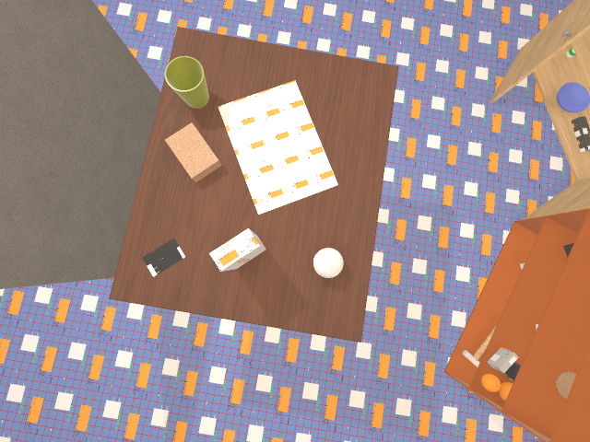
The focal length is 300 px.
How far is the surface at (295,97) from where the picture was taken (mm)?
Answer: ~757 mm
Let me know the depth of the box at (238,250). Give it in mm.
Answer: ~527 mm
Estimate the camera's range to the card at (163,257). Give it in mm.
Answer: ~693 mm
